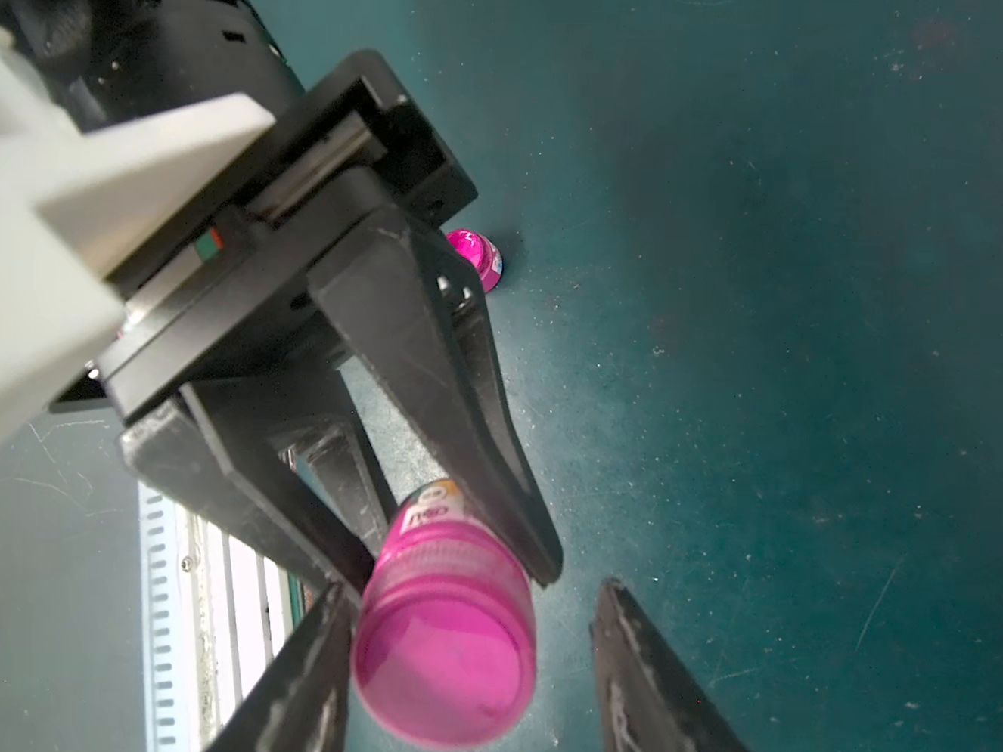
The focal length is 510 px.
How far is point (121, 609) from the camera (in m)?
0.394
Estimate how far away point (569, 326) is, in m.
0.303
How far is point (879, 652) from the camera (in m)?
0.227
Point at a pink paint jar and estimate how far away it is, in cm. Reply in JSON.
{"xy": [444, 648], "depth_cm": 8.5}
